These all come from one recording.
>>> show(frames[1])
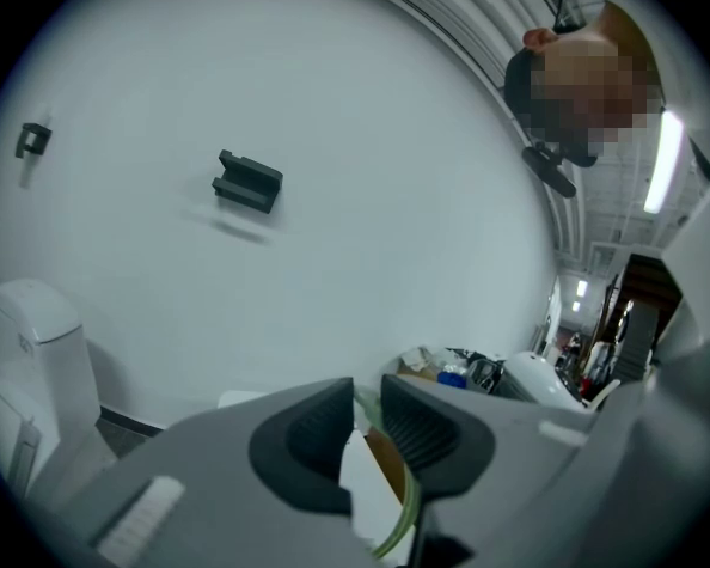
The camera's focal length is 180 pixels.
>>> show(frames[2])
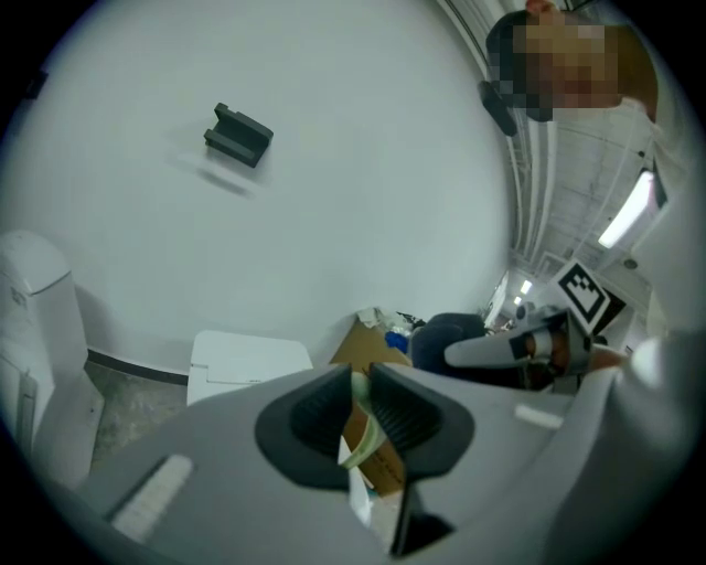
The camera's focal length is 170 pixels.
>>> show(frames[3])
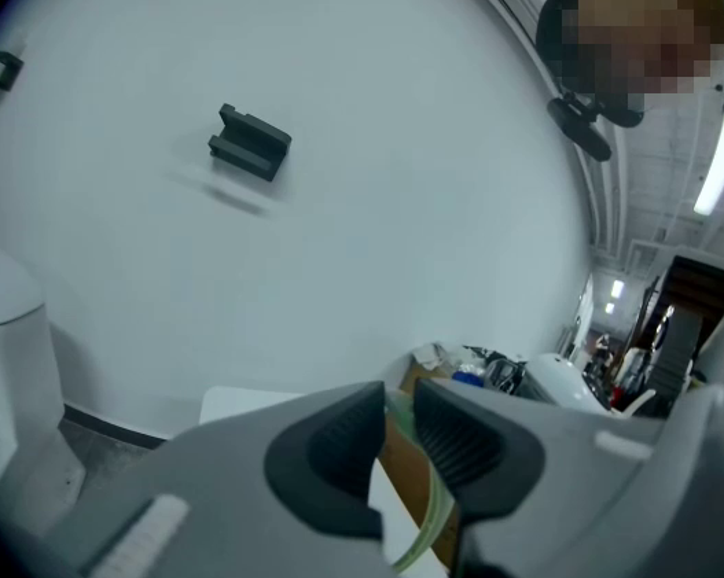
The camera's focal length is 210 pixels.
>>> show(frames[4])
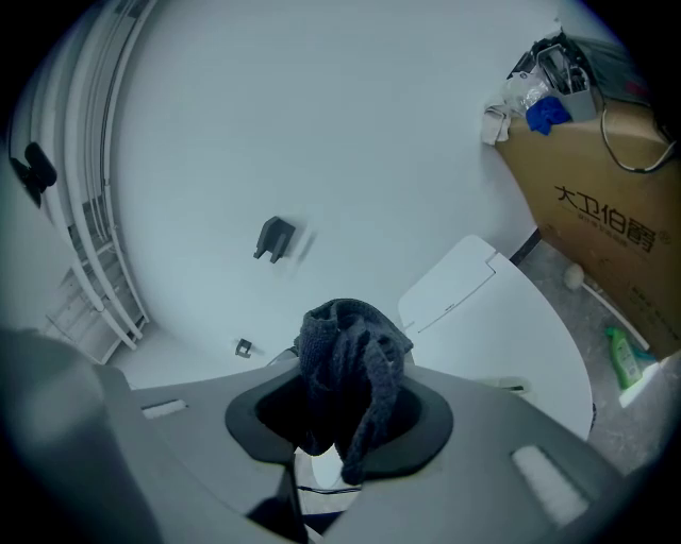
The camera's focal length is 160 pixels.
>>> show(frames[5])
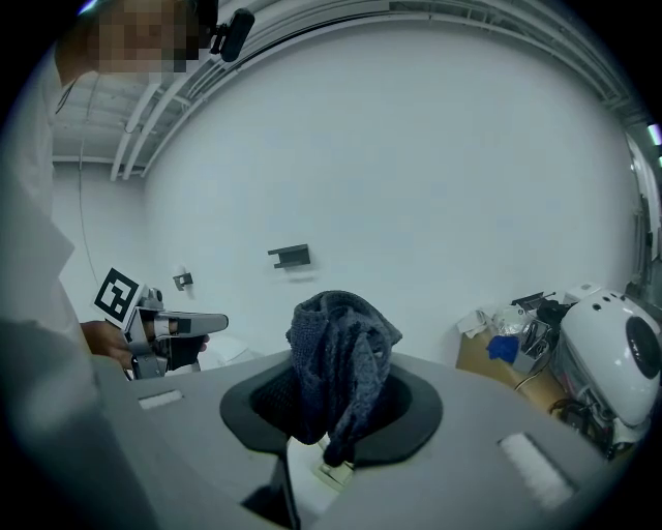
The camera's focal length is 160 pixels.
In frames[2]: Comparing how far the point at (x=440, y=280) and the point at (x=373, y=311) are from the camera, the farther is the point at (x=440, y=280).
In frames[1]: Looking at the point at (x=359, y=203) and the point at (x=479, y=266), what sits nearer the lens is the point at (x=359, y=203).
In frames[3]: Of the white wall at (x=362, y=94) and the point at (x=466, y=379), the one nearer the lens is the white wall at (x=362, y=94).
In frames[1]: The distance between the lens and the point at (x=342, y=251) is 616 millimeters.
